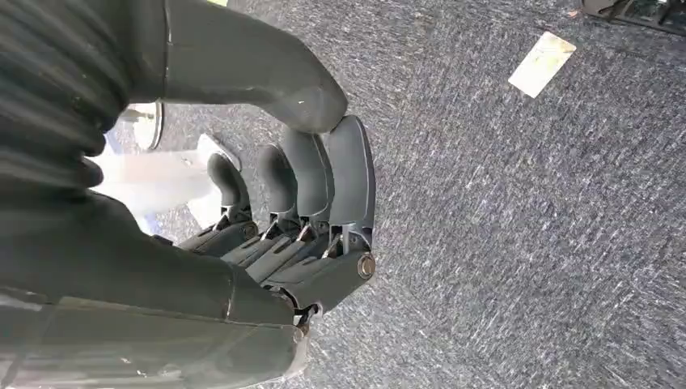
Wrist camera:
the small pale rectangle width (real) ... 5.4 cm
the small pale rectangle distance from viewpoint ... 54.7 cm
